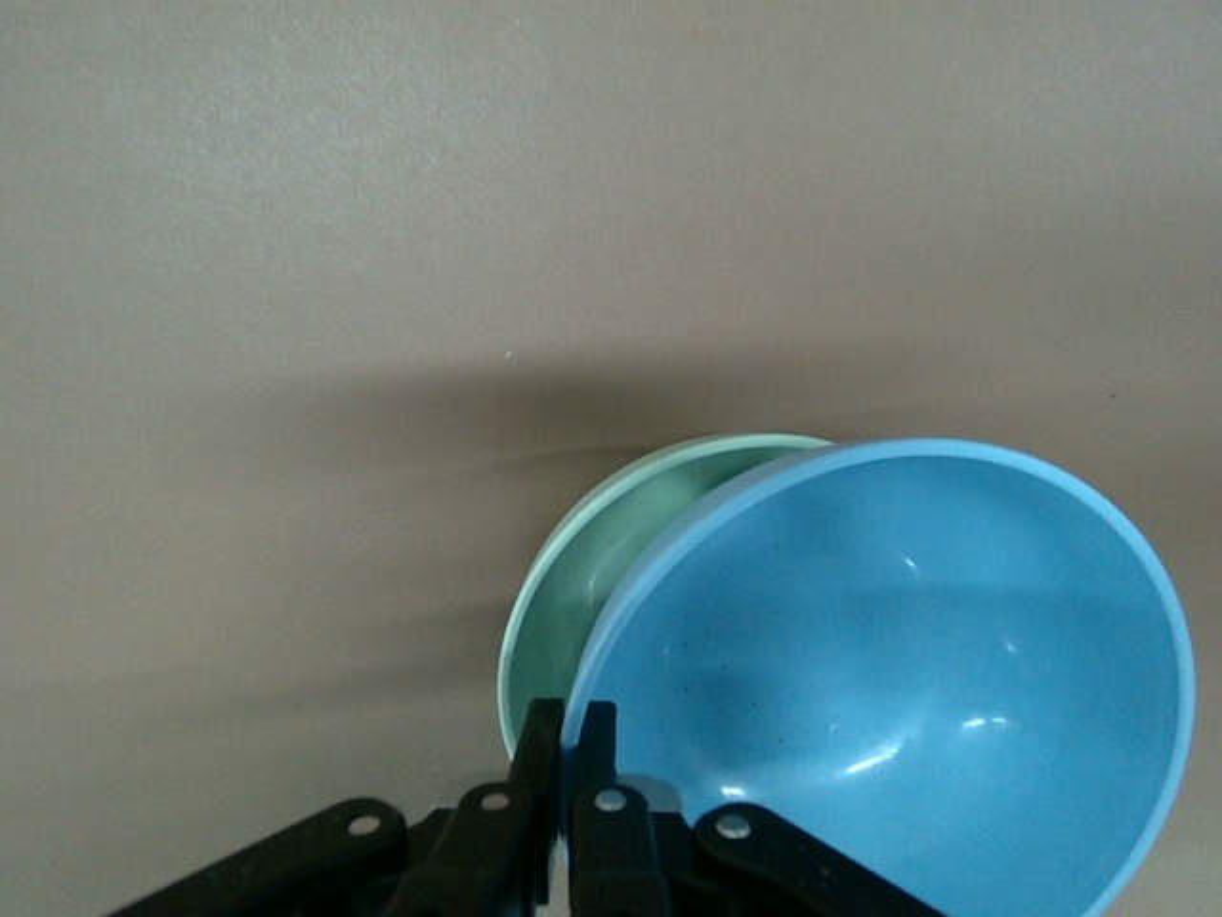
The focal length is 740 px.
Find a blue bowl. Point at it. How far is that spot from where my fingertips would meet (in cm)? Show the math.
Where the fingertips would meet: pixel (570, 746), depth: about 16.4 cm
Blue bowl: pixel (913, 648), depth: about 17.5 cm
Ahead = object depth - fingertip depth = 17.5 - 16.4 = 1.1 cm
Right of the fingertips: about 8.1 cm
Down from the fingertips: about -1.9 cm
Distance = sqrt(ahead^2 + right^2 + down^2) = sqrt(1.1^2 + 8.1^2 + (-1.9)^2) = 8.4 cm
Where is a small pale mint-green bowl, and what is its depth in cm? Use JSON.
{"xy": [596, 543], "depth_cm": 20.0}
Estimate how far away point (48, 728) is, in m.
0.227
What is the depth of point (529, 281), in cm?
21.8
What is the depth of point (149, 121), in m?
0.190
